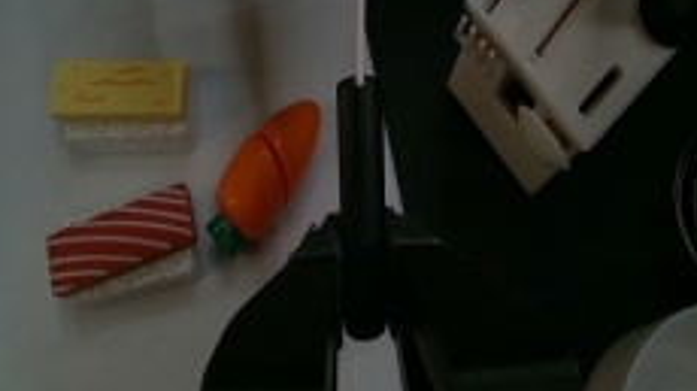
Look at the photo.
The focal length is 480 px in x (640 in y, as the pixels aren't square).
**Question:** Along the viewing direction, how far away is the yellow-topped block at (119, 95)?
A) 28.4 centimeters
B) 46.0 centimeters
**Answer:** A

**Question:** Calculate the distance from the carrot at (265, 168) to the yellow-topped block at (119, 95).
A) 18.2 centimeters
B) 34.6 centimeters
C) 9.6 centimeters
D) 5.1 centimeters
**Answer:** C

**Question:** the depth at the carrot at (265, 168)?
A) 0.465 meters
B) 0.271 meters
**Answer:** B

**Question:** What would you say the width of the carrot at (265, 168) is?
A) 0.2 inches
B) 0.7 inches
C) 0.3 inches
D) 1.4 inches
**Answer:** D

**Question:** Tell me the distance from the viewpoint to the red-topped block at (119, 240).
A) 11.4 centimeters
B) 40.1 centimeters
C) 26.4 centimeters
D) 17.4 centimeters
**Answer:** C

